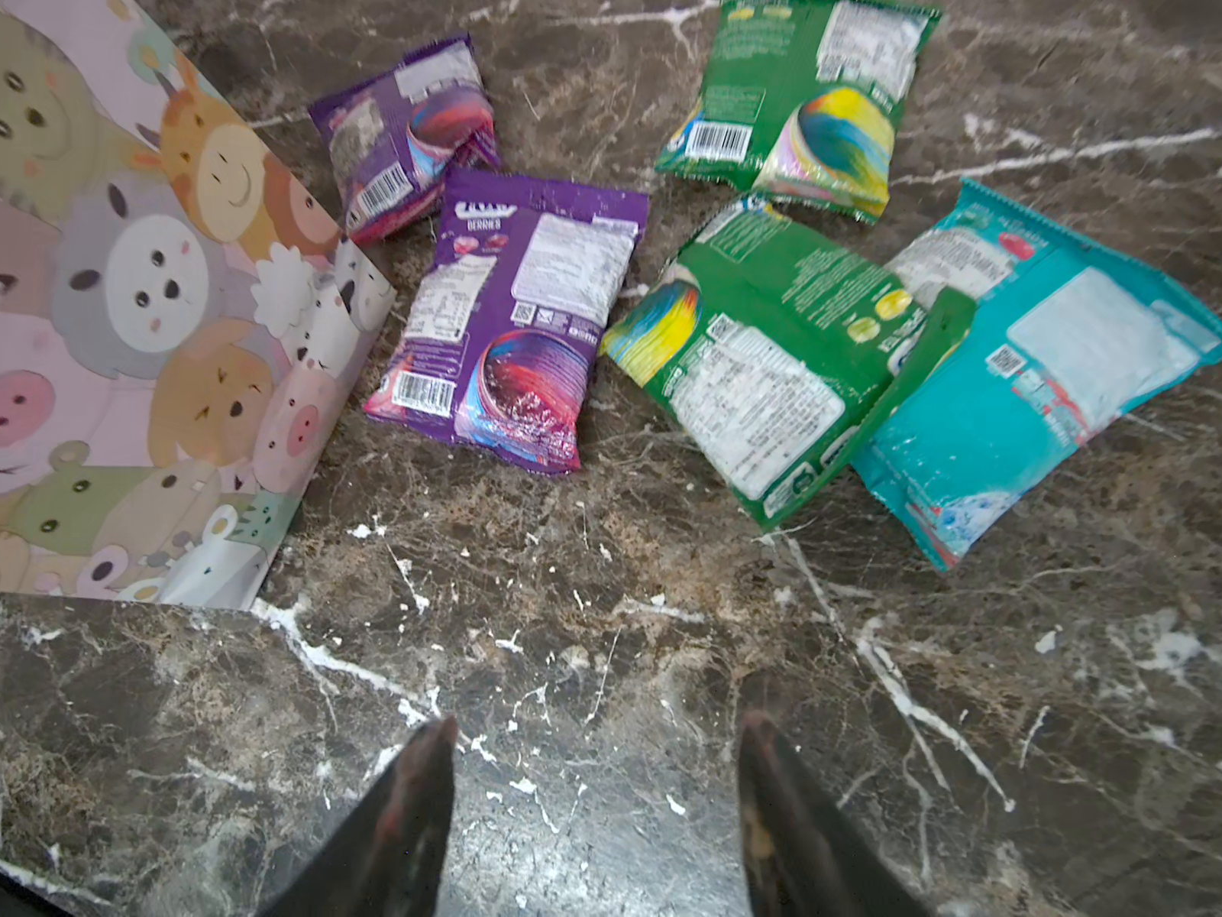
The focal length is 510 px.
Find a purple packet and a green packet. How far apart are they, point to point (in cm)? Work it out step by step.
Purple packet: at (485, 380), depth ~ 27.9 cm
Green packet: at (790, 125), depth ~ 29.2 cm
Gap in the image plane ~ 21.9 cm
Depth gap = 29.2 - 27.9 = 1.3 cm
Total distance = sqrt(gap in the image plane**2 + depth gap**2) = sqrt(21.9**2 + 1.3**2) = 21.9 cm
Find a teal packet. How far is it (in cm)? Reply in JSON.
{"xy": [1091, 332], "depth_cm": 22.9}
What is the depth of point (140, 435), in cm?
21.9
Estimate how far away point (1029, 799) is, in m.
0.22
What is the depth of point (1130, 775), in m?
0.21
